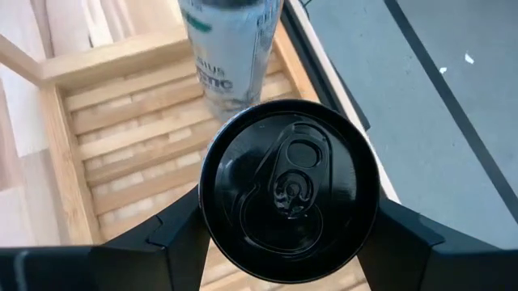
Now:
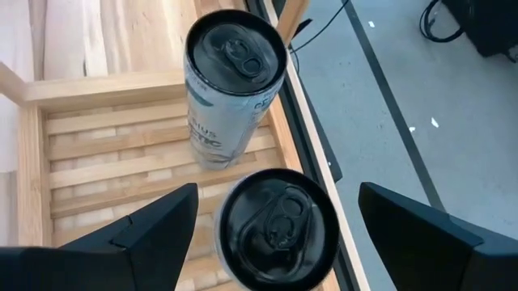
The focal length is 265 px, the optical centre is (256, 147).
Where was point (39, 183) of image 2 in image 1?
[70, 154]
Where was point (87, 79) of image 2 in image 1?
[94, 50]
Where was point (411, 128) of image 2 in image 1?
[442, 70]
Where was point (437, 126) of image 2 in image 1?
[472, 62]
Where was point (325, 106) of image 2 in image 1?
[344, 60]
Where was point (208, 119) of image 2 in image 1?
[211, 50]
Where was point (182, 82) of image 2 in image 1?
[186, 37]
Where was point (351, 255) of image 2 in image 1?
[386, 189]
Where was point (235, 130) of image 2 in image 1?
[242, 60]
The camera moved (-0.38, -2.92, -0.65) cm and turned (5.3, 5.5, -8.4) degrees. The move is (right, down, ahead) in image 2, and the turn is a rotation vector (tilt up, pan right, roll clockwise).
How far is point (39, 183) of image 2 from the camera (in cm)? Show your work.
In image 1: (70, 154)
Lens distortion: small
With the camera's turn undone = (70, 154) rotated by (-5.3, -5.5, 8.4) degrees = (28, 149)
Shift in y = 149 - 183 = -34 px
Pixels from centre = 149 - 147 = 2 px
Depth = (focal length * move down - pixels from centre * move ahead) / shift = (265 * (-2.92) - 2 * (-0.65)) / (-34) = (-773.8 - (-1.3)) / (-34) = -772.5 / (-34) = 22.7 cm
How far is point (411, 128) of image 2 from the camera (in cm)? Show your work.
In image 1: (442, 70)
Lens distortion: small
With the camera's turn undone = (442, 70) rotated by (-5.3, -5.5, 8.4) degrees = (410, 123)
Shift in y = 123 - 128 = -5 px, too small to triangulate
Estimated depth ~ 137.9 cm
